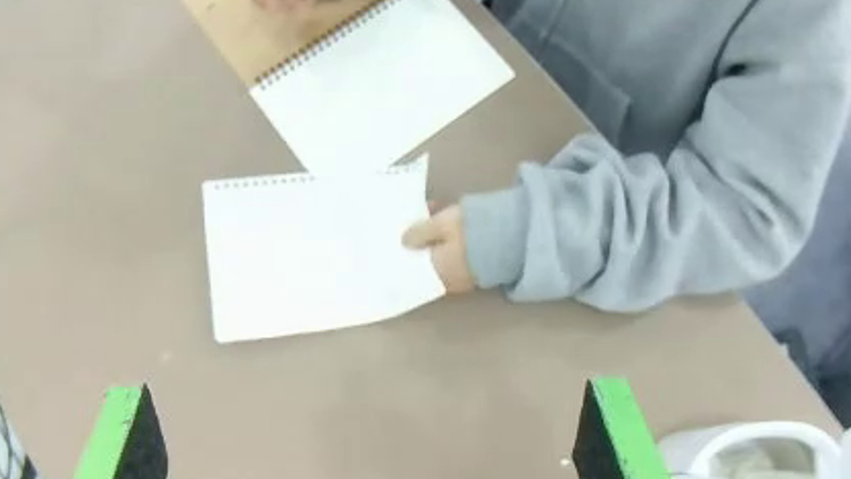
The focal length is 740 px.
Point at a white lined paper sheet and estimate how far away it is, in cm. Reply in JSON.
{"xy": [307, 256], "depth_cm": 63.2}
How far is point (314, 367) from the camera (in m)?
0.609
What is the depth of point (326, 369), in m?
0.608
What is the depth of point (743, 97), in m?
0.540
